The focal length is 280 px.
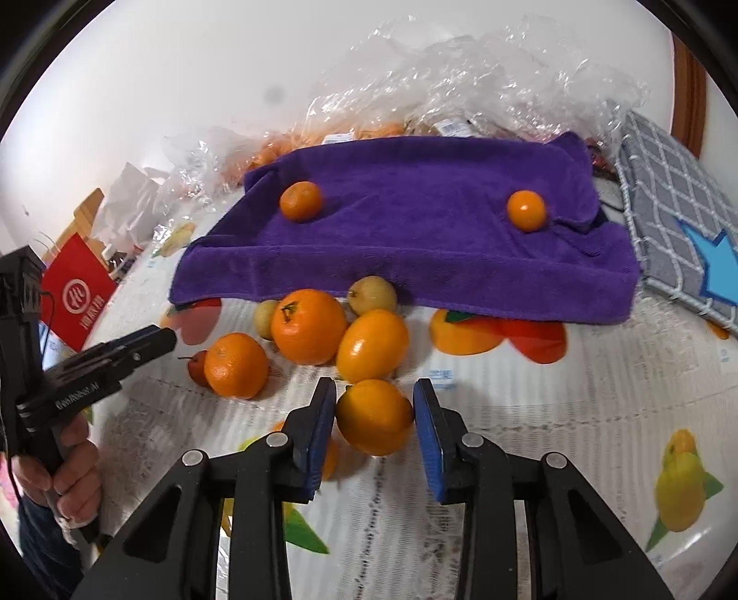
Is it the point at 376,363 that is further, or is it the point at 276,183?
the point at 276,183

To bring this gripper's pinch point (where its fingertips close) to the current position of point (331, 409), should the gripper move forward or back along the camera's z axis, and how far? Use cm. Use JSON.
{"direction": "back", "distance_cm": 2.3}

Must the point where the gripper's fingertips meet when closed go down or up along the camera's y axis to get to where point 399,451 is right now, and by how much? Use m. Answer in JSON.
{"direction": "down", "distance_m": 0.029}

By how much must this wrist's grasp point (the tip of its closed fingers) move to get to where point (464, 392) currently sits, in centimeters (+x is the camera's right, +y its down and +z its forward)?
(4.5, 0.3, 0.7)

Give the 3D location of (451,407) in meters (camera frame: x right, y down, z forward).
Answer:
(0.038, 0.047, 0.133)

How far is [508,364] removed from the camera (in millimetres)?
139

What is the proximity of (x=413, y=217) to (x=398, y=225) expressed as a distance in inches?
0.63

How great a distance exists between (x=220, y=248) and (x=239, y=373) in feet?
0.37

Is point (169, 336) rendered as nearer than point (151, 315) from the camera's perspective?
Yes

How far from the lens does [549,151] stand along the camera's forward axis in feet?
0.73

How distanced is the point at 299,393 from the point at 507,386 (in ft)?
0.37

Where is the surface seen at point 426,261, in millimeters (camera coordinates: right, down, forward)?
(28, -28, 149)

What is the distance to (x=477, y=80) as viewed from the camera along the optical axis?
26.0 centimetres

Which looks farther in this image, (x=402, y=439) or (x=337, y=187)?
(x=337, y=187)

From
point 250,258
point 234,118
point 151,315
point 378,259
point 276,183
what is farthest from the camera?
point 234,118

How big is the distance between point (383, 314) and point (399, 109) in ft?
1.12

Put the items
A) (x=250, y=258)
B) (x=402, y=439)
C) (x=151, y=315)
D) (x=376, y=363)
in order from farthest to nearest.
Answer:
(x=151, y=315) > (x=250, y=258) > (x=376, y=363) > (x=402, y=439)

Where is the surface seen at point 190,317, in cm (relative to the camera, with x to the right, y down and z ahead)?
(-16.0, 0.3, 21.0)

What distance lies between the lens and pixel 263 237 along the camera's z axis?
255 millimetres

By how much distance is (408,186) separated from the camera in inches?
10.32

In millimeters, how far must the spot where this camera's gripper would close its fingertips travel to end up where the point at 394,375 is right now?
23

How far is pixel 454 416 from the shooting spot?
3.61 inches

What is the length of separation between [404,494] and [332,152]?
0.35 meters

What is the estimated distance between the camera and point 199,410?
0.507 ft

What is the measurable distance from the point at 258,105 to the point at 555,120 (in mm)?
479

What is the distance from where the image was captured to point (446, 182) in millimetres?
254

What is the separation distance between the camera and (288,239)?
0.792 ft
